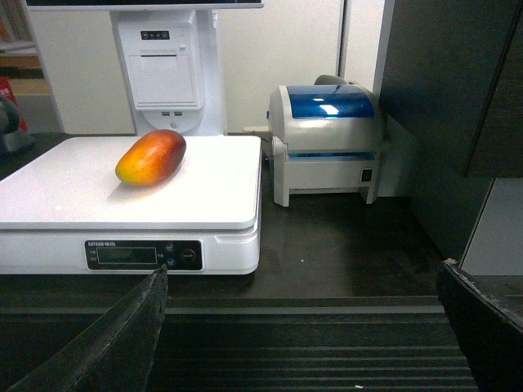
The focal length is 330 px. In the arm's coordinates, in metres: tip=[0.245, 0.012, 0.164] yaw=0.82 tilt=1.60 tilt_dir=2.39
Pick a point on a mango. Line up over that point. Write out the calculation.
Mango: pixel (155, 157)
Spot straight below the gripper: below the image
Gap right in the image: about -0.154 m
Gap up in the image: about 0.306 m
Image right, in the arm's axes = (cos(yaw), sin(yaw)) = (cos(0.82), sin(0.82)) = (0.682, 0.731)
Image up, in the arm's axes = (-sin(yaw), cos(yaw)) = (-0.731, 0.682)
Move = gap right * image right + gap up * image up = -0.154 * (0.682, 0.731) + 0.306 * (-0.731, 0.682) = (-0.329, 0.096) m
Target = tip + move = (0.245, 0.012) + (-0.329, 0.096) = (-0.084, 0.108) m
Distance to move = sqrt((-0.329)^2 + 0.096^2) = 0.343 m
Lined up already (within 0.02 m)? 0.343 >= 0.02, so no
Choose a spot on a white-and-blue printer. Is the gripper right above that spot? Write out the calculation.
White-and-blue printer: pixel (328, 126)
Spot straight below the gripper: below the image
Gap right in the image: about 0.072 m
Gap up in the image: about 0.408 m
Image right, in the arm's axes = (cos(yaw), sin(yaw)) = (cos(0.82), sin(0.82)) = (0.682, 0.731)
Image up, in the arm's axes = (-sin(yaw), cos(yaw)) = (-0.731, 0.682)
Move = gap right * image right + gap up * image up = 0.072 * (0.682, 0.731) + 0.408 * (-0.731, 0.682) = (-0.249, 0.331) m
Target = tip + move = (0.245, 0.012) + (-0.249, 0.331) = (-0.004, 0.343) m
Distance to move = sqrt((-0.249)^2 + 0.331^2) = 0.414 m
Lined up (within 0.02 m)? 0.414 >= 0.02, so no
